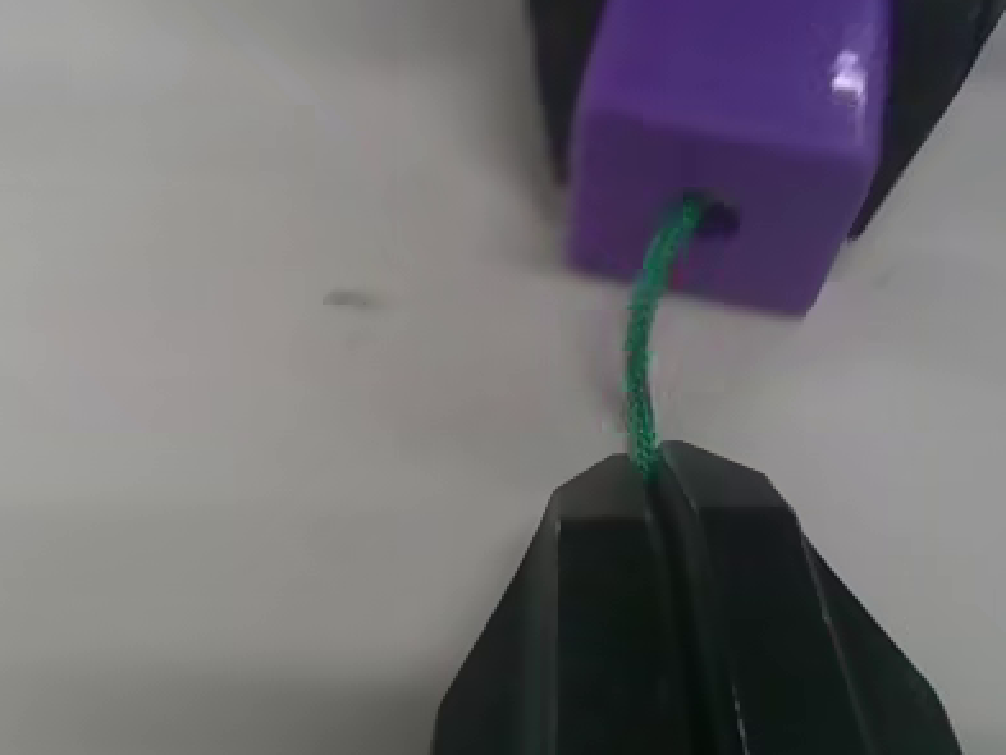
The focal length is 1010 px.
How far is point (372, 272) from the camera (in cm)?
11.8
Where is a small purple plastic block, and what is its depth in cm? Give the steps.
Location: (741, 65)
Opposite edges: (586, 77), (879, 141)
Span in the image = √((879 - 586)² + (141 - 77)²) = 300 px
Physical span ≈ 2.9 cm
Distance from the camera = focal length × physical span / span in the image = 1010 × 2.9 / 300 = 9.8 cm
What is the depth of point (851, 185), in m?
0.10
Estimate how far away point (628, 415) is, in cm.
10.8
